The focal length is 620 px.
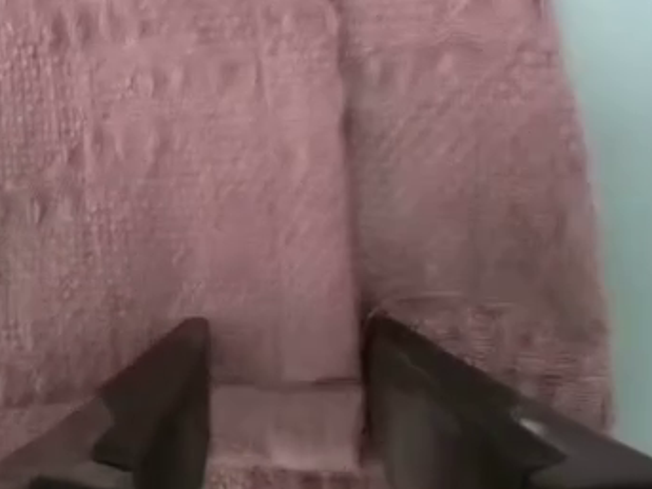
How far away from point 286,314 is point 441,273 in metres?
0.03

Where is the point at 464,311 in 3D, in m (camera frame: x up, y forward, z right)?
(-0.011, 0.108, 0.023)

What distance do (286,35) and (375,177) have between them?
0.093ft

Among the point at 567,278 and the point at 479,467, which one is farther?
the point at 567,278

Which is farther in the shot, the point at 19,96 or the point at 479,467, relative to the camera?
the point at 19,96

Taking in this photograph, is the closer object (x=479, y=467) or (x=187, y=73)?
(x=479, y=467)

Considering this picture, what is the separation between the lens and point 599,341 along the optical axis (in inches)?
4.16

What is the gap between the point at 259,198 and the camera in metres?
0.10

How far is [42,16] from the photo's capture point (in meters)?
0.10

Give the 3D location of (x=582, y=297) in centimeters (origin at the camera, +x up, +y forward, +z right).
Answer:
(-0.8, 10.5, 4.0)

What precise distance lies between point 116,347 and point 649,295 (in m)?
0.09

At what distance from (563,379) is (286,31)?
73mm

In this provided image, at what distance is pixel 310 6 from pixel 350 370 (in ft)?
0.20

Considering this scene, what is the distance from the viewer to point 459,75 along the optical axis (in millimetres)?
105

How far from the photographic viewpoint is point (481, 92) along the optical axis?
0.10 metres

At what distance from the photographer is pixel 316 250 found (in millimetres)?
104

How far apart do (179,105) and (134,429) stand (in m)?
0.06

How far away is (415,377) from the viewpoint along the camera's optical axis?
86 millimetres

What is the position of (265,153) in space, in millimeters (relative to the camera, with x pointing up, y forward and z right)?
(15, 104, -11)

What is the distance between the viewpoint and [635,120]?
0.344ft

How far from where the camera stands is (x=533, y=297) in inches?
4.18
